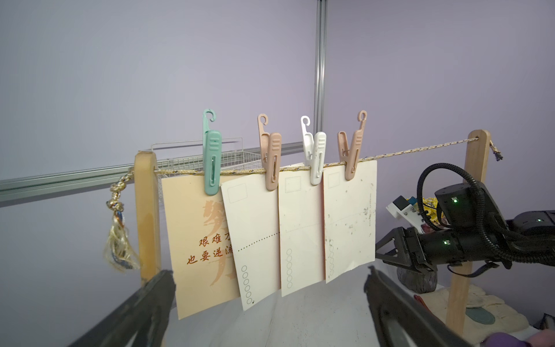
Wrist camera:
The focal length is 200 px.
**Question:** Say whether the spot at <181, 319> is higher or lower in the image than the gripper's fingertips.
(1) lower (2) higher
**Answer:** 1

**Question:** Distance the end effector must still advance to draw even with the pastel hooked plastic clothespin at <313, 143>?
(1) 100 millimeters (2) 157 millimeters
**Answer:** 2

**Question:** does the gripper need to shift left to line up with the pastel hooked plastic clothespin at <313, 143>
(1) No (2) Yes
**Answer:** 1

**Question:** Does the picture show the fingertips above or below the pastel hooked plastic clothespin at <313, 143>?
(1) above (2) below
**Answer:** 2

